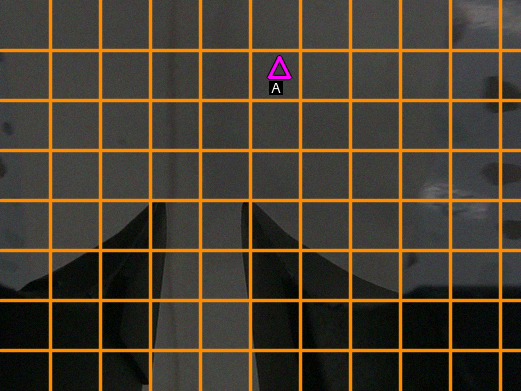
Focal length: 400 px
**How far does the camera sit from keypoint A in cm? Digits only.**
21.0

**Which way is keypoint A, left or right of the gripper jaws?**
right

